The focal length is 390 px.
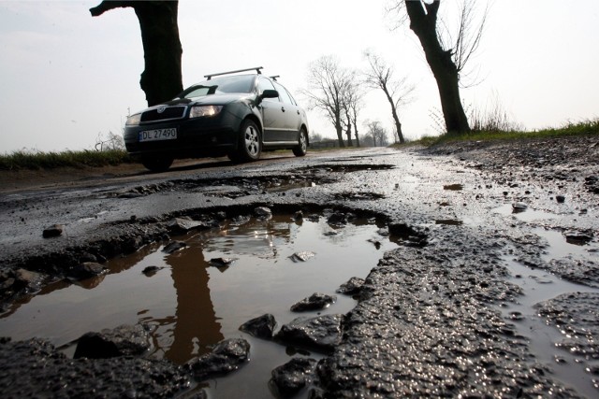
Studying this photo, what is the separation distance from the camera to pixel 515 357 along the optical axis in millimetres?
779

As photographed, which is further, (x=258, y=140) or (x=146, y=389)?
(x=258, y=140)

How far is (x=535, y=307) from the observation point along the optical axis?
0.99 m

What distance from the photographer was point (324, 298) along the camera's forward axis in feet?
3.74

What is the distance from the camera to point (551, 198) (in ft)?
7.47

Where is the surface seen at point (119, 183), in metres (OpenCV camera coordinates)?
(-1.99, -0.18, 4.25)

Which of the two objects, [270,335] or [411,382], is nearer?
[411,382]

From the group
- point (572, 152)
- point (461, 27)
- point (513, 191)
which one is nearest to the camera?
point (513, 191)

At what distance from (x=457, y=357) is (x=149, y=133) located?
5.40 metres

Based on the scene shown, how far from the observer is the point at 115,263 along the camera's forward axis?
175 cm

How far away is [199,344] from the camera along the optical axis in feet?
3.13

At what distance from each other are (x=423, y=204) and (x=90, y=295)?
1.81m

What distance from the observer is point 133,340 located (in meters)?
0.96

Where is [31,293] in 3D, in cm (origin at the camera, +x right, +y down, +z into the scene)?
(-99, 35, 143)

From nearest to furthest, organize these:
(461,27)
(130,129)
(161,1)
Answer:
1. (130,129)
2. (161,1)
3. (461,27)

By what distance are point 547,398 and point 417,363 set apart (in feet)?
0.71

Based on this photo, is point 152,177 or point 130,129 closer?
point 152,177

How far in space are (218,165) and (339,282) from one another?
16.4 feet

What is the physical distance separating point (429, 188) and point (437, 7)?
10.5m

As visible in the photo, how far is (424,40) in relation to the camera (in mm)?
11203

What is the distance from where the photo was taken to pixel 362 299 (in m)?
1.09

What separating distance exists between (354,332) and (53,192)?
12.9ft

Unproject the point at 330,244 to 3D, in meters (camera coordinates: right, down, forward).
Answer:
(0.14, 0.21, 1.78)
